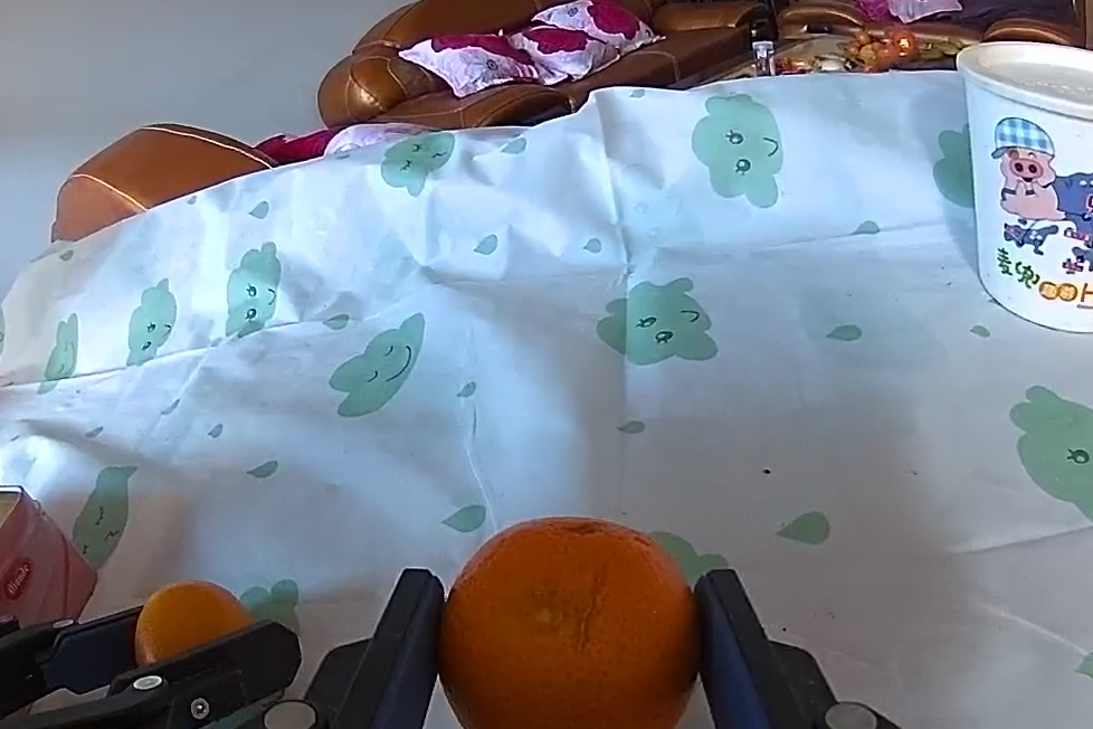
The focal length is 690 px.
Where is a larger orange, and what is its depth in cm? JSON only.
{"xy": [570, 621], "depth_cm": 10.1}
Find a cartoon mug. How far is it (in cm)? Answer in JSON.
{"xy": [1080, 136], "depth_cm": 16.4}
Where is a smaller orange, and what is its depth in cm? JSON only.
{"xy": [192, 611], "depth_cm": 16.1}
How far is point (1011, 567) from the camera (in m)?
0.149
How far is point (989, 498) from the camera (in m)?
0.169
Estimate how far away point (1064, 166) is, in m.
0.175
